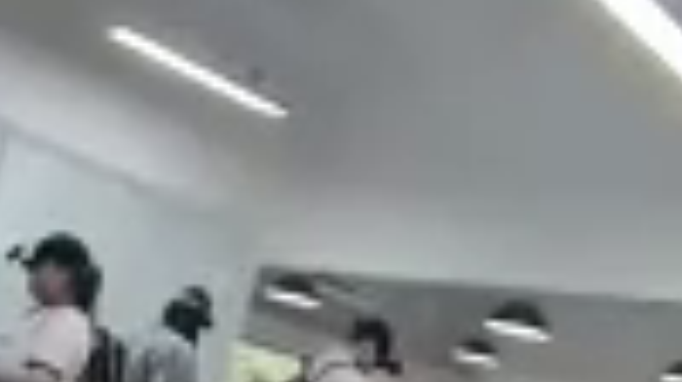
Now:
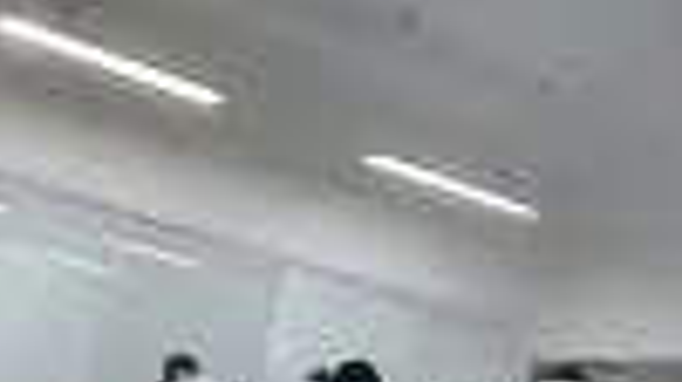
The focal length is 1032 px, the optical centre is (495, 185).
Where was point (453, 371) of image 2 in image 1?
[175, 267]
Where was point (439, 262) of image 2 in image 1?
[175, 153]
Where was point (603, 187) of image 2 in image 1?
[355, 95]
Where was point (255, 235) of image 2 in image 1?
out of view
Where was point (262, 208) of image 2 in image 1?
out of view
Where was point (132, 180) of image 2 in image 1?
out of view
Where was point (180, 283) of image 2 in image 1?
out of view
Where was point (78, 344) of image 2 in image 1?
out of view
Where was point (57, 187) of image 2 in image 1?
out of view
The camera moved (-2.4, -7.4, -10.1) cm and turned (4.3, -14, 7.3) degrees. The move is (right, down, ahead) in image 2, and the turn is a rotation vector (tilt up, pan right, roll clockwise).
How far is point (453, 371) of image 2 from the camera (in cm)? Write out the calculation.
Same point in image 1: (175, 267)
Lens distortion: too large to triangulate
Estimated depth ≈ 581.4 cm
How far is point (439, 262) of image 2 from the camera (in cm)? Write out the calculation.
Same point in image 1: (175, 153)
Lens distortion: too large to triangulate
Estimated depth ≈ 589.8 cm
